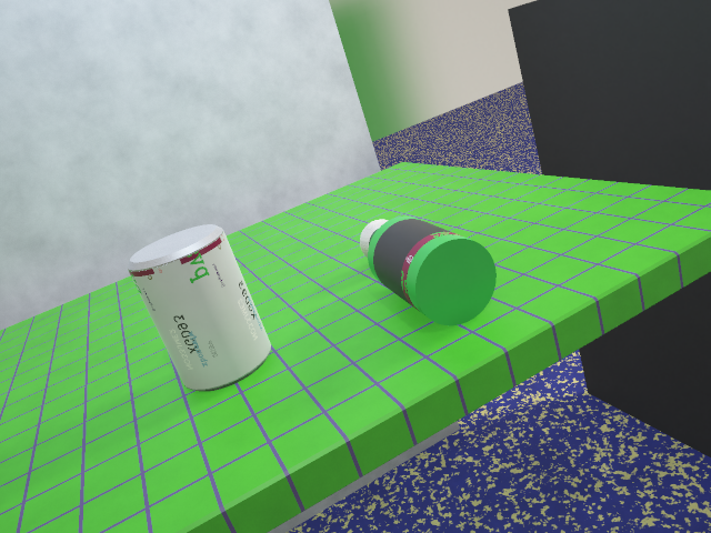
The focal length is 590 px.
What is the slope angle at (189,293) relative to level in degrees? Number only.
90
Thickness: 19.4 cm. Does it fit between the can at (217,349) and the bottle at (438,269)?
No.
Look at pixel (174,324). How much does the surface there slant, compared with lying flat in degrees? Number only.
90
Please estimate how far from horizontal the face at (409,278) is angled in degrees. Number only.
66
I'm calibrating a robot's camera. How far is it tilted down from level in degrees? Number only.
20
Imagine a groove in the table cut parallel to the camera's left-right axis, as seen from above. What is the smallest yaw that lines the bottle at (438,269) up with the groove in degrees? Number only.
71
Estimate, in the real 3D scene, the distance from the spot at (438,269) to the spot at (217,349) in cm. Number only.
16.9
